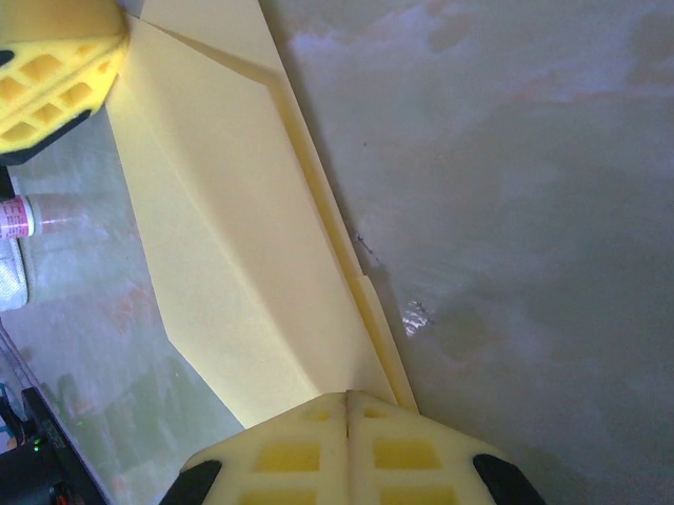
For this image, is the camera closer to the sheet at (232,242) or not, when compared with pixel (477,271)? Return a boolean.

False

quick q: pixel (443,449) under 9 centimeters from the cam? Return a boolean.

True

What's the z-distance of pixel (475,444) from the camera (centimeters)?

Somewhere near 6.7 centimeters.

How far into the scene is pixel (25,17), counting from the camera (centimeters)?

I'd estimate 11.1 centimeters.

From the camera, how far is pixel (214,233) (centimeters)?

Maybe 11.9 centimeters.

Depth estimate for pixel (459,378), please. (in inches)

Approximately 3.0 inches.

